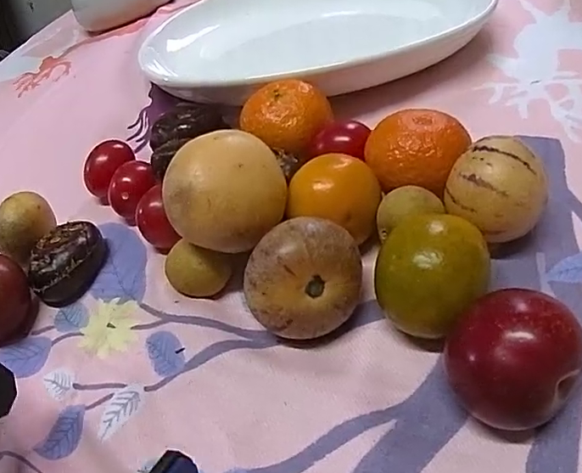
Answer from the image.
<question>Which is nearer in depth, the spot at (246, 240) or the spot at (494, 302)?
A: the spot at (246, 240) B: the spot at (494, 302)</question>
<answer>B</answer>
<question>Can you tell how far the spot at (120, 212) is from the camera?
A: 5.5cm B: 11.9cm C: 55.6cm D: 25.8cm</question>
<answer>D</answer>
<question>How far away from the viewer does the spot at (353, 470) sit?
A: 14.1cm B: 28.3cm C: 7.0cm</question>
<answer>A</answer>
<question>So how far away from us is the spot at (302, 295) in this picture?
A: 16.7cm B: 26.4cm C: 41.6cm</question>
<answer>A</answer>
<question>I'd like to know which is nearer the camera: the spot at (237, 417) or the spot at (11, 99).
A: the spot at (11, 99) B: the spot at (237, 417)</question>
<answer>B</answer>
<question>Between the spot at (302, 295) and the spot at (246, 240), how far is it?
A: 3.2cm B: 0.3cm C: 1.5cm D: 0.7cm</question>
<answer>A</answer>
